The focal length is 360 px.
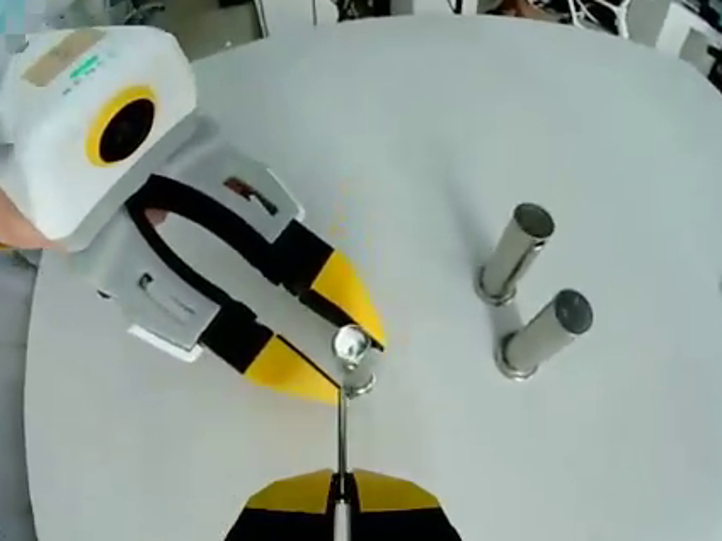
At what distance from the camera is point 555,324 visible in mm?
125

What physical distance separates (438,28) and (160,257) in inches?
16.74

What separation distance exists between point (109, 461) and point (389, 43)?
45.2 cm

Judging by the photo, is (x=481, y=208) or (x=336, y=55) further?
(x=336, y=55)

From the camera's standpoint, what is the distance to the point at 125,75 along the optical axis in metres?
0.068

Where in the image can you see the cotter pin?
(339, 432)

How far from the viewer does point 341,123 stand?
272mm

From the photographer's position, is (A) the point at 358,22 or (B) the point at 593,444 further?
(A) the point at 358,22

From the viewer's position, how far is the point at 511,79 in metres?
0.309

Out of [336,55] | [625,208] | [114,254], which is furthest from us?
[336,55]

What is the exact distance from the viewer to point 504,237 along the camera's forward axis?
0.162 meters

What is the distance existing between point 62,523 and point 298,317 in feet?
0.711

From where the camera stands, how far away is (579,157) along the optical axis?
0.834 feet

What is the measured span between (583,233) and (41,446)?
1.330 feet

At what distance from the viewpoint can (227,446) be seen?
16.0cm

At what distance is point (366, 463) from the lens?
155 mm

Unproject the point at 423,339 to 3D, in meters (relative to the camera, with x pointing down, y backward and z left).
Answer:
(0.036, -0.186, -0.033)

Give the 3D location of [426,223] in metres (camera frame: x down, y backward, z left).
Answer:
(-0.029, -0.221, -0.041)
